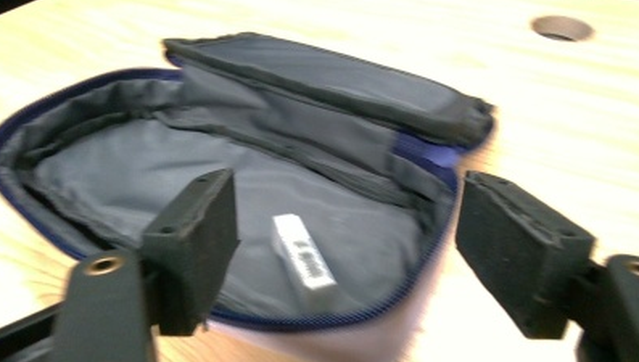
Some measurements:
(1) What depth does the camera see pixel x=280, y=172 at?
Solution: 19.9 centimeters
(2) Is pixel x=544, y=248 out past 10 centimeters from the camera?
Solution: no
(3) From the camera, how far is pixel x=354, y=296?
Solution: 15.5 centimeters
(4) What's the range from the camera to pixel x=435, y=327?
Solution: 14.7 centimeters
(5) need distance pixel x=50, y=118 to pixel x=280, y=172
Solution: 13.0 centimeters
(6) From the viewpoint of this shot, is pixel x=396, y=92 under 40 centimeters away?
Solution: yes
